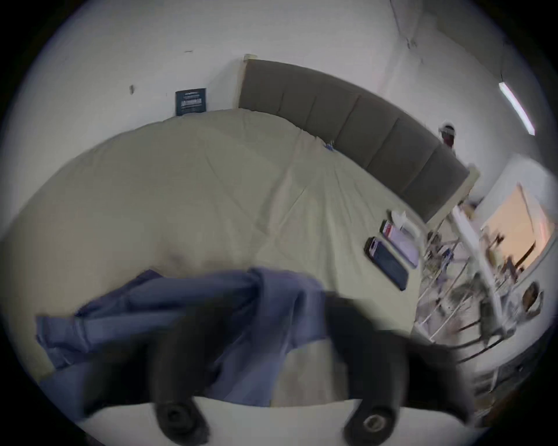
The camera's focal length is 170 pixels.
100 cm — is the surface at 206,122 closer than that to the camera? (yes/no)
yes
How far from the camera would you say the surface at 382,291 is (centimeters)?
29 cm
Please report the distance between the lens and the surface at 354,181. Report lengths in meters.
0.48 m
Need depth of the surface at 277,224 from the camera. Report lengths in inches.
12 in
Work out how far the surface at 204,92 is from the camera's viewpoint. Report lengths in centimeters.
64 cm
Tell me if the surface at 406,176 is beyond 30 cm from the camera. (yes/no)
yes
